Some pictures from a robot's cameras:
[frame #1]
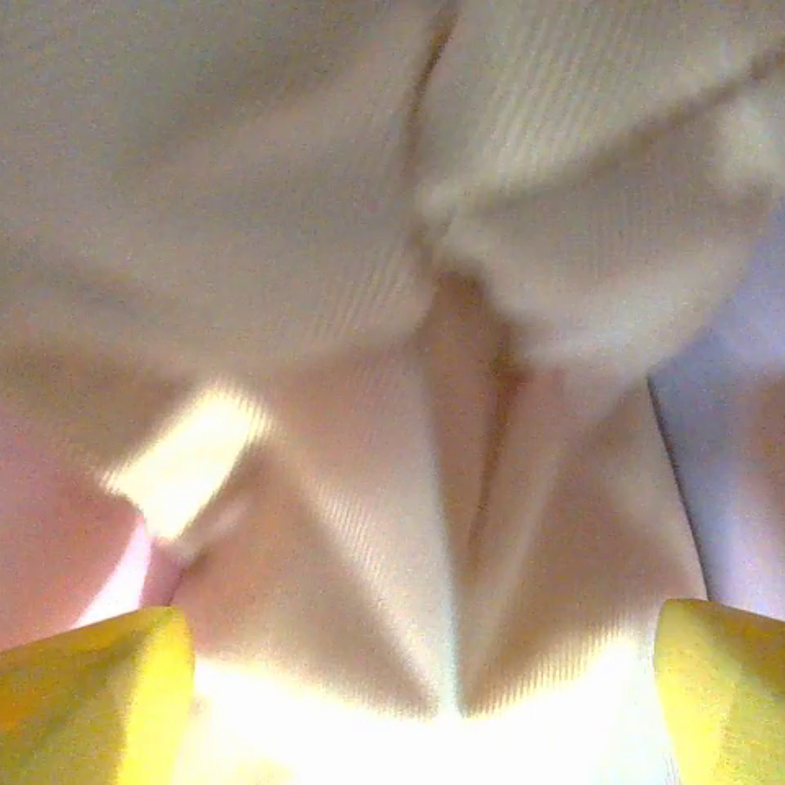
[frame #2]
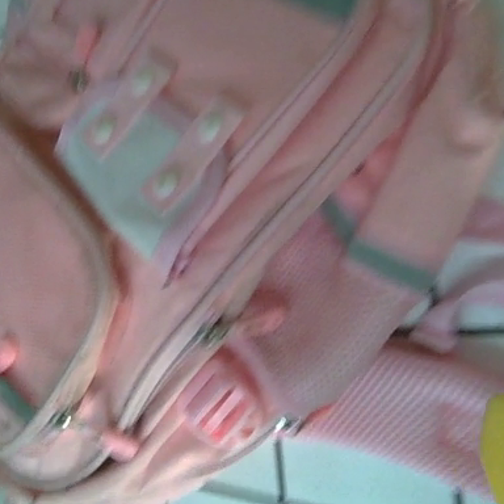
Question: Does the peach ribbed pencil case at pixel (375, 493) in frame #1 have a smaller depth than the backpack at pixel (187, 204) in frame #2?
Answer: yep

